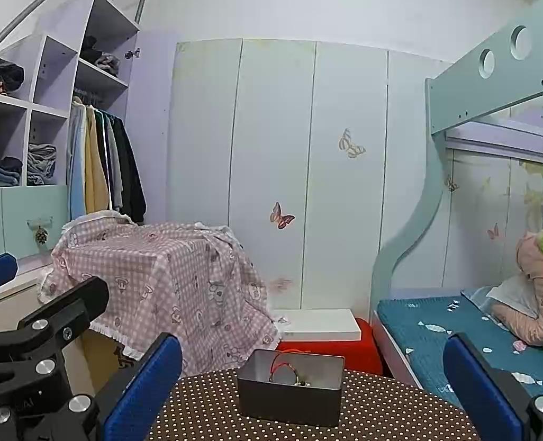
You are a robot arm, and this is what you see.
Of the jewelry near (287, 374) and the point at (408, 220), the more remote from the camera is the point at (408, 220).
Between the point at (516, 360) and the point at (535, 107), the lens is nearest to the point at (516, 360).
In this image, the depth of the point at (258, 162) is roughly 165 cm.
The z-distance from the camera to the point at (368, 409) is 41 cm.
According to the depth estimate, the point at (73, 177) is 112 cm from the camera.
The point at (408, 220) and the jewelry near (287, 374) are 135 cm apart.
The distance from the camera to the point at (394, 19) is 153 cm.
